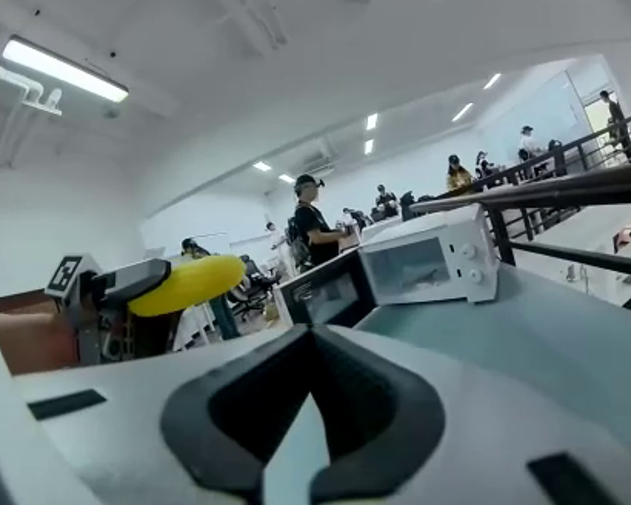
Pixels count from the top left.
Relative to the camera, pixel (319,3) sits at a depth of 1.68 meters.
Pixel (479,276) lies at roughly 0.55 meters from the camera.
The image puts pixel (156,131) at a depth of 2.55 meters.
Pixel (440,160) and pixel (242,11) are 4.84 meters apart.
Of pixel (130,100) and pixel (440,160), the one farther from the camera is pixel (440,160).
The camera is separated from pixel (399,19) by 1.78 meters.
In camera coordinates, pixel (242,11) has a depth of 1.32 meters.
